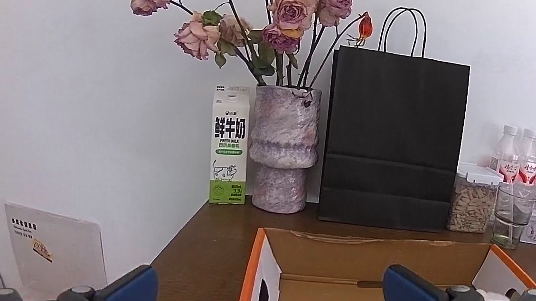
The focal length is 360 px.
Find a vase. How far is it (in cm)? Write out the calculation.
Location: (286, 129)
Edge pixels: (280, 213), (287, 87)
Apparent size = √((287 - 280)² + (213 - 87)²) = 126 px
True size ≈ 24.1 cm
Depth = focal length × true size / apparent size = 360 × 24.1 / 126 = 68.9 cm
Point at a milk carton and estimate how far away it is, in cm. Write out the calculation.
Location: (230, 125)
Edge pixels: (227, 203), (232, 86)
Apparent size = √((232 - 227)² + (203 - 86)²) = 117 px
True size ≈ 23.2 cm
Depth = focal length × true size / apparent size = 360 × 23.2 / 117 = 71.4 cm
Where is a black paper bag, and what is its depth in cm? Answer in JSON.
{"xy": [396, 110], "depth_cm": 61.0}
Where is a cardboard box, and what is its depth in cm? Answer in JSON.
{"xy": [296, 270], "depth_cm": 45.6}
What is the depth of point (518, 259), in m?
0.527
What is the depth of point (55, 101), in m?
0.821
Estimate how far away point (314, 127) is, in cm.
65.3
